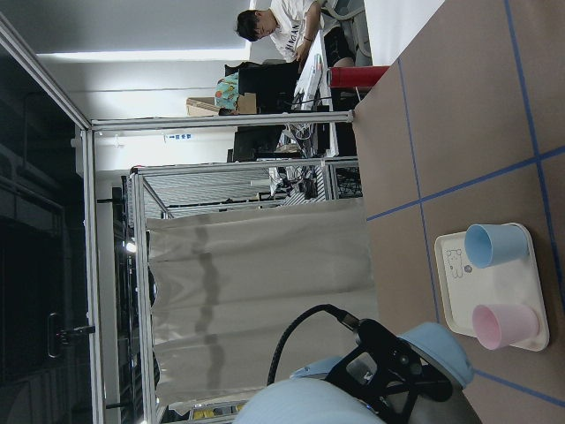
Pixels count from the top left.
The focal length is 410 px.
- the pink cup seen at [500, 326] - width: 0.069 metres
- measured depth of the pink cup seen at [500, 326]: 0.669 metres
